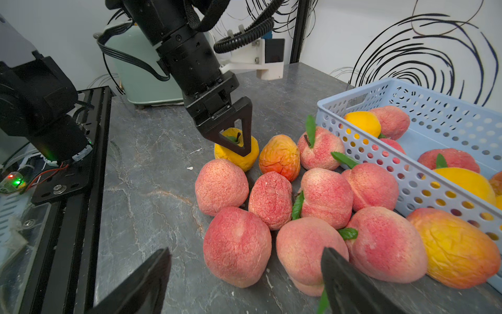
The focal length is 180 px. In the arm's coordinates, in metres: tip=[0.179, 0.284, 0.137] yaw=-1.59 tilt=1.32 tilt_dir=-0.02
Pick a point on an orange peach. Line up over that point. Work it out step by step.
Orange peach: pixel (238, 238)
Where the gripper would land: (247, 311)
Offset right in the picture ≈ -0.009 m
Offset up in the picture ≈ 0.039 m
Picture right, in the arm's axes = (cos(yaw), sin(yaw)) = (cos(-1.59), sin(-1.59)) = (-0.019, -1.000)
Picture up, in the arm's axes = (-sin(yaw), cos(yaw)) = (1.000, -0.019)
Move = offset right × picture right + offset up × picture up = -0.009 × (-0.019, -1.000) + 0.039 × (1.000, -0.019) = (0.039, 0.008) m
New position = tip + move = (0.179, 0.284) + (0.039, 0.008) = (0.218, 0.292) m
Distance to move = √(0.039² + 0.008²) = 0.040 m
Lined up before moving (within 0.02 m)? 0.040 ≥ 0.02, so no
